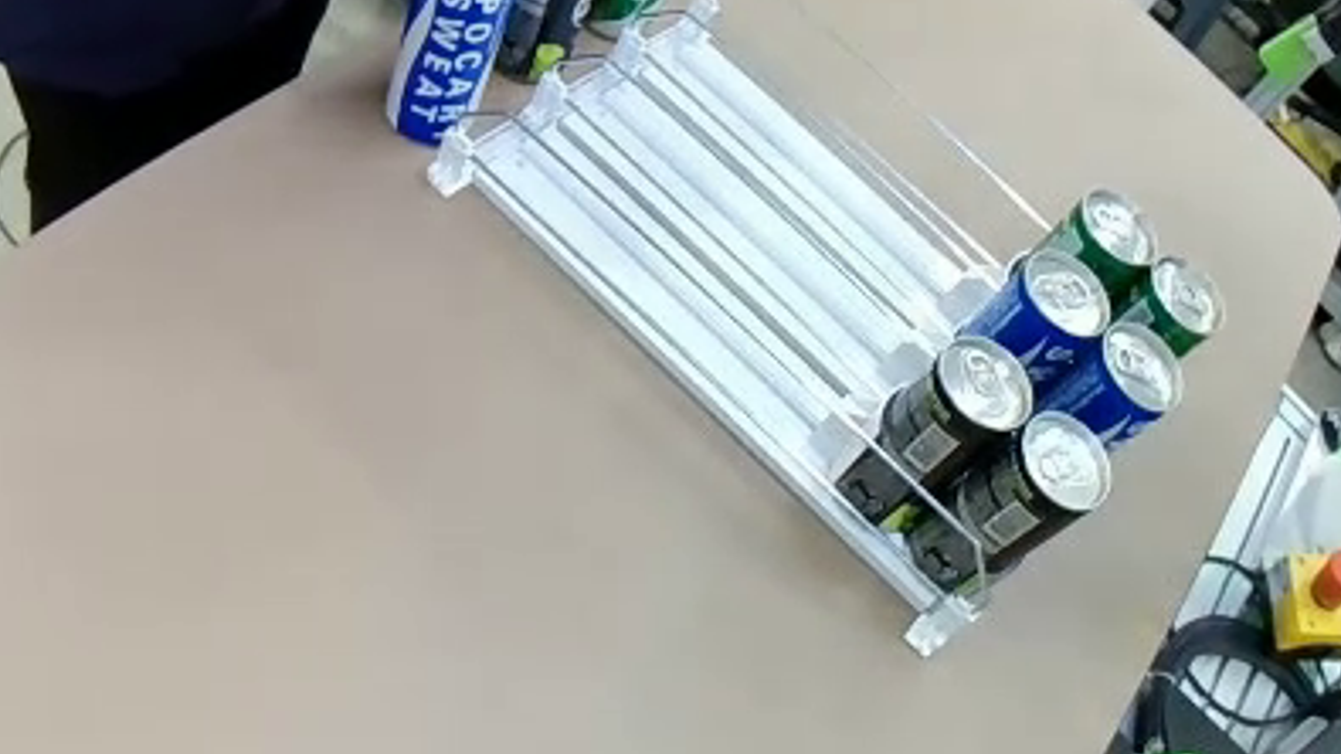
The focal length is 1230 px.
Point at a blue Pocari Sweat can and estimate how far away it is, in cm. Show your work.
Position in the image: (1043, 317)
Endpoints: (1005, 282), (1094, 355)
Size in pixels = √((1094 - 1005)² + (355 - 282)²) = 115 px
Real size ≈ 5.9 cm
Depth = focal length · real size / size in pixels = 1230 · 5.9 / 115 = 63.1 cm
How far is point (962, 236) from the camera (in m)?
0.794
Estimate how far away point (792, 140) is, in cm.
77.3
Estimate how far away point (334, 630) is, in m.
0.531
